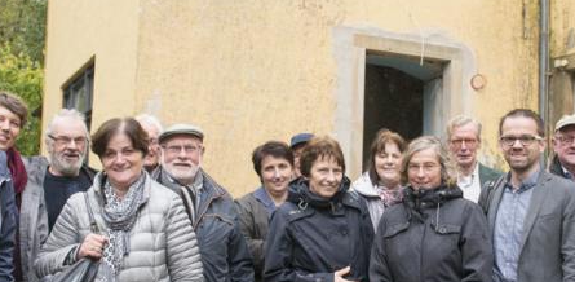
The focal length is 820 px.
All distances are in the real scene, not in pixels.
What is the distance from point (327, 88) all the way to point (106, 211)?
503 cm

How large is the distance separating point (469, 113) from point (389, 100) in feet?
7.95

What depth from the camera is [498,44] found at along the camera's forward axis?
8993mm

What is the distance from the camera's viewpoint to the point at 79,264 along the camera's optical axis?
324cm

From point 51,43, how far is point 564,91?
274 inches

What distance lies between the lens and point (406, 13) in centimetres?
857

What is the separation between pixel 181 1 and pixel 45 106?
444 cm

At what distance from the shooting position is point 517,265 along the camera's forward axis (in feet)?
12.2

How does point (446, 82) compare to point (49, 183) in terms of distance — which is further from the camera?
point (446, 82)

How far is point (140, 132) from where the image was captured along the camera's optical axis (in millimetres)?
3494

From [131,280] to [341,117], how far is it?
5193 millimetres

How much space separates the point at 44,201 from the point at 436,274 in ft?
6.22

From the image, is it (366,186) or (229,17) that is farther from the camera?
(229,17)

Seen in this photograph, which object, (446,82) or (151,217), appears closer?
(151,217)

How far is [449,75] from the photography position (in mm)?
8833

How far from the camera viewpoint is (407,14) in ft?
28.2

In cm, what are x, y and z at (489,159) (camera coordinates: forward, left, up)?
(873, -217, -20)

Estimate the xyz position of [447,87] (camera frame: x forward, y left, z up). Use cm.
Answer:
(885, -175, 59)

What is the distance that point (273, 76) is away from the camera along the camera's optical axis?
26.1 ft

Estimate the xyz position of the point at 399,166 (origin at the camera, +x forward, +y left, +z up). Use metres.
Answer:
(4.09, -0.57, -0.13)

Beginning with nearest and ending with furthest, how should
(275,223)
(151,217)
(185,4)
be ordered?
(151,217) < (275,223) < (185,4)

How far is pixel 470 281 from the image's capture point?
3.58 meters

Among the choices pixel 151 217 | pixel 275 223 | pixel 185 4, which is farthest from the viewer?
pixel 185 4
